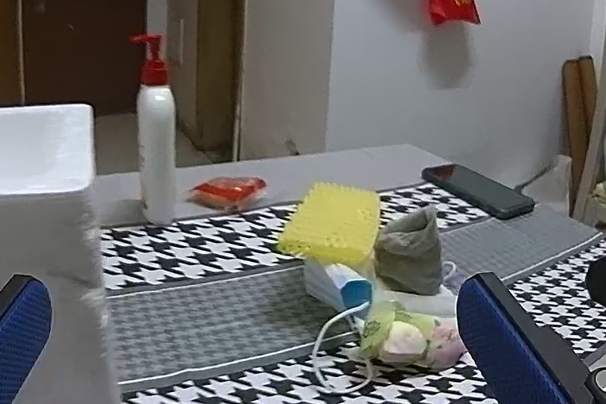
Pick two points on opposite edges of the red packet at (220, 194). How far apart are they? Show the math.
Actual span ≈ 8.7 cm
Endpoints: (189, 194), (261, 194)
Span in the image = 261 − 189 = 72 px
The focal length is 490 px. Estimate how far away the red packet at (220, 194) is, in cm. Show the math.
Depth = focal length × actual span ÷ span in the image = 490 × 8.7 ÷ 72 = 59.2 cm
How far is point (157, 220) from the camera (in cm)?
51.4
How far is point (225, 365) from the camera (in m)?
0.31
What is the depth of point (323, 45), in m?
1.63
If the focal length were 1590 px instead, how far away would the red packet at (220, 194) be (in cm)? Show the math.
Depth = focal length × actual span ÷ span in the image = 1590 × 8.7 ÷ 72 = 192.1 cm
